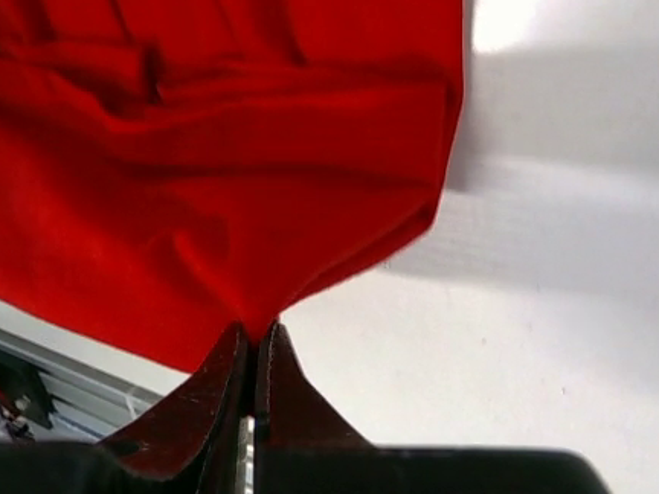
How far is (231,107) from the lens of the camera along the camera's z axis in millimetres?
201

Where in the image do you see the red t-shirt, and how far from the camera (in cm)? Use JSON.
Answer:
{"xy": [191, 142], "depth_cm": 21.3}

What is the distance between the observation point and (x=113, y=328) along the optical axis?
183 millimetres

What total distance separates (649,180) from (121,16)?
0.18 metres

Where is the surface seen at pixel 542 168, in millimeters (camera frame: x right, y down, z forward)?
(61, -23, 178)

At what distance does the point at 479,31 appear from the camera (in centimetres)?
16.7

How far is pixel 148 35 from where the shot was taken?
0.710ft

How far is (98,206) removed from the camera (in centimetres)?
20.5

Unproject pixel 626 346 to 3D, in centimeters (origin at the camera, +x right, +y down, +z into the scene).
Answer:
(9.3, 3.2, 19.6)

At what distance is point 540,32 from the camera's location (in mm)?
160

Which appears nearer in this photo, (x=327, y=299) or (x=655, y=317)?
(x=655, y=317)

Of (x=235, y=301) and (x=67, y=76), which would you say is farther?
(x=67, y=76)

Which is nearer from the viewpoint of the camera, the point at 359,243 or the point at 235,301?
the point at 235,301

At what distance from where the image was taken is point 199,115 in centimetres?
20.8

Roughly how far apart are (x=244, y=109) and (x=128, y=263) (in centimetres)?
6.4

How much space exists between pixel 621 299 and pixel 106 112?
0.19m

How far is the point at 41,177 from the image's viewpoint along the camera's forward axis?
0.714 feet

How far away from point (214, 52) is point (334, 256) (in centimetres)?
9.1
